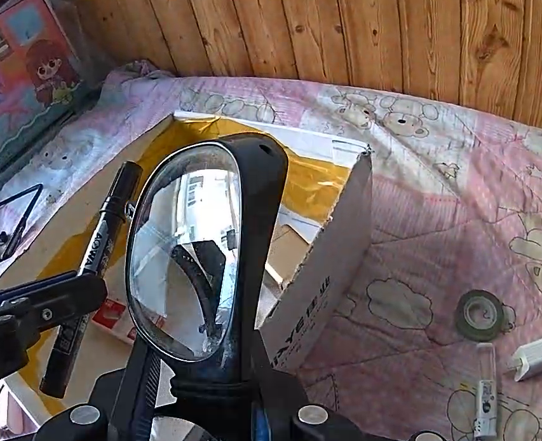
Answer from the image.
<question>From this vantage point, how far off is the pink quilt seen at (515, 203)?</question>
<answer>38.5 cm.</answer>
<question>what depth is the tape roll seen at (480, 314) at</question>
<answer>30.8 cm.</answer>
<question>How far apart, point to point, are the tape roll seen at (480, 314) and the pink quilt seen at (515, 203)?</question>
<answer>15.8 cm.</answer>
<question>checking depth order, the surface at (271, 301) or the surface at (27, 232) nearer the camera?</question>
<answer>The surface at (271, 301).</answer>
<question>So how far is the surface at (244, 111) from the surface at (178, 295)?</question>
<answer>54.2 cm.</answer>
<question>How far away from the viewer does the surface at (139, 2) sit?</question>
<answer>65.0 cm.</answer>
<question>how far the surface at (139, 2) from the surface at (271, 301)</question>
<answer>63.3 cm.</answer>
<question>Distance of the surface at (131, 90) from the lens?</question>
<answer>72.7 cm.</answer>
